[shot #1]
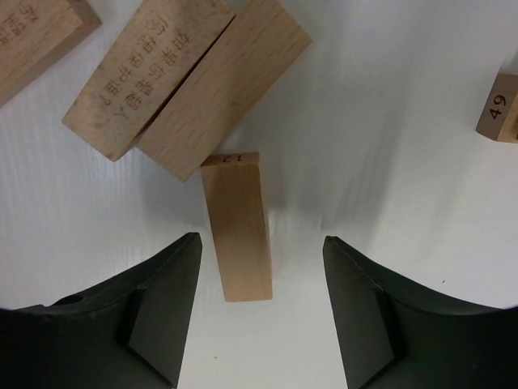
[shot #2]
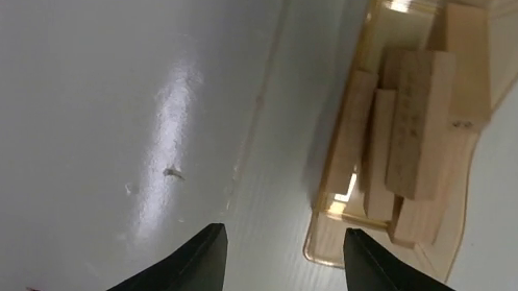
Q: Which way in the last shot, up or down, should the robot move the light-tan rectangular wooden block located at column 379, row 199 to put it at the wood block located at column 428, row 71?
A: up
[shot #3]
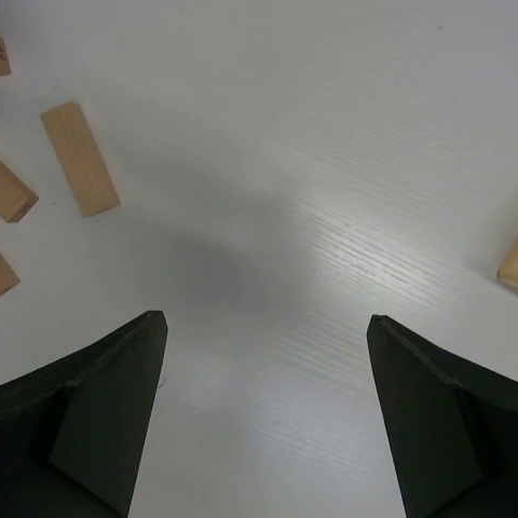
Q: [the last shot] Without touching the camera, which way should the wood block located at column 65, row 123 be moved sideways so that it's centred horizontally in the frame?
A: right
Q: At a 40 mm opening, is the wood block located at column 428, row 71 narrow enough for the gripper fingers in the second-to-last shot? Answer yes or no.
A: Yes
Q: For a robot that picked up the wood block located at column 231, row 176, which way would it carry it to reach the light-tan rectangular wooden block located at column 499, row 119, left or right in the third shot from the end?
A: right
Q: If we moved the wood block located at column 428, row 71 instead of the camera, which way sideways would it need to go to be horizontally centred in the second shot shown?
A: left
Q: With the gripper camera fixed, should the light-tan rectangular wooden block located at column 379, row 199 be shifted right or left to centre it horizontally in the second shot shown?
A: left
